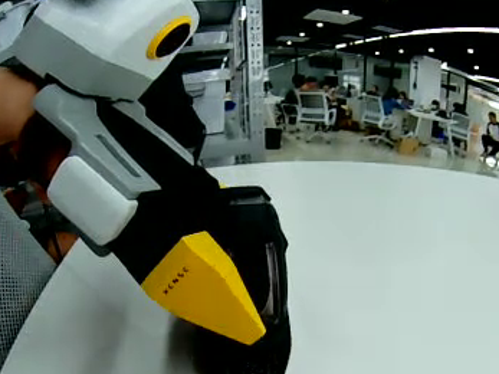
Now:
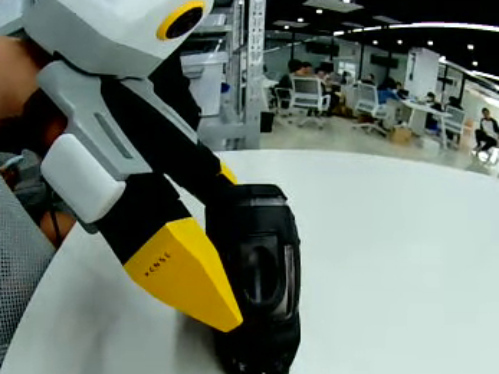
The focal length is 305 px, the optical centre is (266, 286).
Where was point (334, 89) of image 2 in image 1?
[340, 103]
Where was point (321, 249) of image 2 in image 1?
[321, 259]
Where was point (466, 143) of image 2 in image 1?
[473, 149]
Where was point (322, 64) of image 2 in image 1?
[327, 77]
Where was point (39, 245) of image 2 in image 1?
[41, 263]
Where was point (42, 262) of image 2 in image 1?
[43, 280]
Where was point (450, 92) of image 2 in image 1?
[454, 99]
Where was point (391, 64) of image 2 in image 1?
[395, 74]
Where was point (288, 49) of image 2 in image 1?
[292, 65]
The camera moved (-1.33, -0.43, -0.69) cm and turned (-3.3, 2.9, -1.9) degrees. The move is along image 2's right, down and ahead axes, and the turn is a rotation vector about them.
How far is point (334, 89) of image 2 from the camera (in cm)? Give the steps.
Same point in image 1: (340, 103)
Lens distortion: too large to triangulate
Depth by eye ~ 438.3 cm
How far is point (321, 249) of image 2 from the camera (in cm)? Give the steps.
Same point in image 1: (321, 259)
Lens distortion: small
Without the rotation = (321, 259) rotated by (3.3, -2.9, 1.9) degrees = (307, 243)
Disparity in x = 307 - 321 = -14 px
Pixels from centre = 307 - 266 = 41 px
Depth = (focal length * move right - pixels from centre * move ahead) / disparity = (305 * (-1.33) - 41 * (-0.69)) / (-14) = (-405.65 - (-28.29)) / (-14) = -377.36 / (-14) = 27.0 cm
